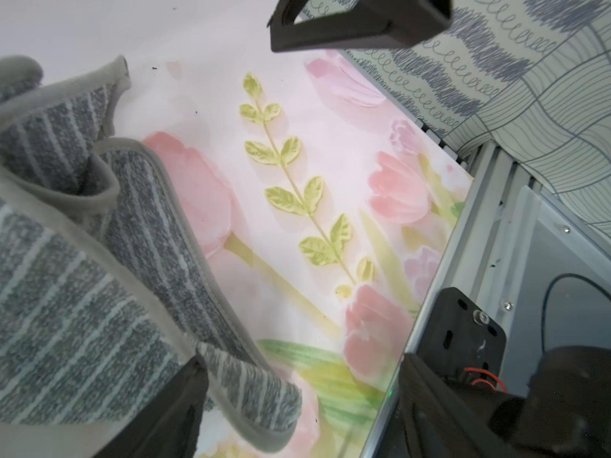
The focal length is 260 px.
the spot at (592, 358) depth from viewpoint ... 0.108 meters
the spot at (16, 420) range from camera ... 0.123 meters
sensor-to-spot at (282, 370) distance ... 0.176 meters
the spot at (521, 186) to the spot at (38, 384) depth separation ... 0.200 meters
the spot at (415, 428) camera distance ... 0.085 meters
